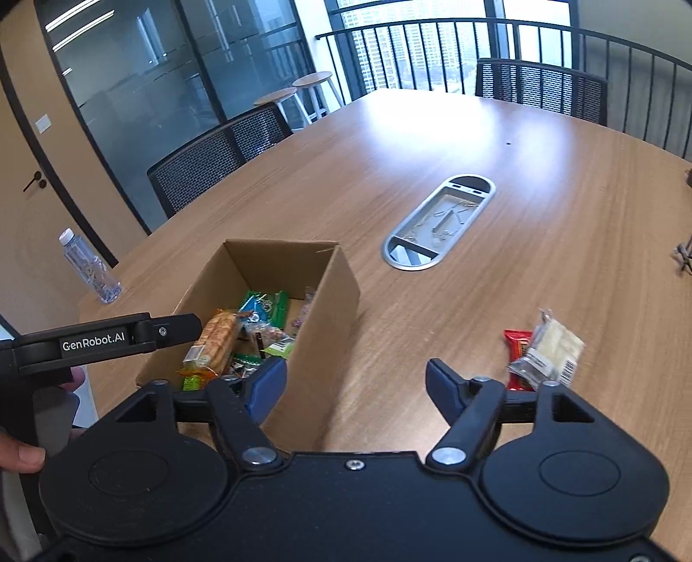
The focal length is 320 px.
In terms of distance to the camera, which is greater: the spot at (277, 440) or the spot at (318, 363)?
The spot at (318, 363).
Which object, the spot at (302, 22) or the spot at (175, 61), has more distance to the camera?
The spot at (302, 22).
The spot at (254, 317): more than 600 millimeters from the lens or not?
No.
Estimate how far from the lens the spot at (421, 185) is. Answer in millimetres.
536 millimeters.
